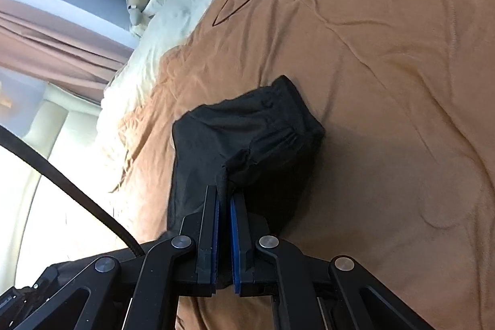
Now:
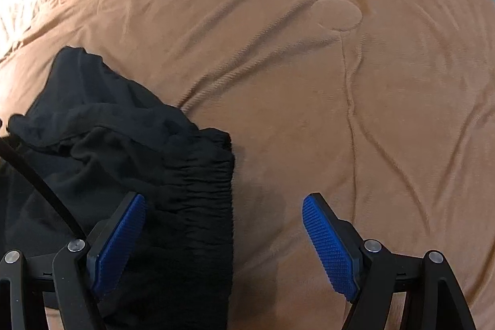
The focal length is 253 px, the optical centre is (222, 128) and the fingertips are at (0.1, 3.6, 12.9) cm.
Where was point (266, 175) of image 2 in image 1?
[311, 75]
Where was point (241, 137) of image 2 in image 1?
[291, 74]
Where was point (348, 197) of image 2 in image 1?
[349, 53]
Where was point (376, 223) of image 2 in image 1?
[369, 50]
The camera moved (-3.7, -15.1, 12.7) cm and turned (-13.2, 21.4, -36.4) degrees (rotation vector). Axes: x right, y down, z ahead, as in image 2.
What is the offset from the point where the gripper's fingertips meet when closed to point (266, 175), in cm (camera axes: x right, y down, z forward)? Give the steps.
Match in image 1: (311, 75)
Lens distortion: small
Without the rotation = (311, 75) rotated by (13.2, -21.4, 36.4) degrees = (252, 55)
Disparity in y = 55 - 175 = -120 px
Pixels from centre = 55 - 128 = -73 px
Depth = (focal length · move down - pixels from centre · move ahead) / disparity = (253 · (-15.1) - (-73) · 12.7) / (-120) = (-3820.3 - (-927.1)) / (-120) = -2893.2 / (-120) = 24.1 cm
Right of the camera ≈ 4.3 cm
Down from the camera ≈ 4.6 cm
From the fingertips = (right, down, depth) - fingertips = (4.3, 4.6, 24.1) - (0.1, 3.6, 12.9) = (4.2, 1.0, 11.2) cm
Is that point where the fingertips would close? no
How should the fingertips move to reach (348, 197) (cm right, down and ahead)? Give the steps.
Match in image 1: (349, 53)
Lens distortion: large, but it has little effect on this depth
Without the rotation = (349, 53) rotated by (13.2, -21.4, 36.4) degrees = (289, 61)
Disparity in y = 61 - 197 = -136 px
Pixels from centre = 61 - 128 = -67 px
Depth = (focal length · move down - pixels from centre · move ahead) / disparity = (253 · (-15.1) - (-67) · 12.7) / (-136) = (-3820.3 - (-850.9)) / (-136) = -2969.4 / (-136) = 21.8 cm
Right of the camera ≈ 12.3 cm
Down from the camera ≈ 6.8 cm
From the fingertips = (right, down, depth) - fingertips = (12.3, 6.8, 21.8) - (0.1, 3.6, 12.9) = (12.2, 3.2, 8.9) cm
Is that point where the fingertips would close? no
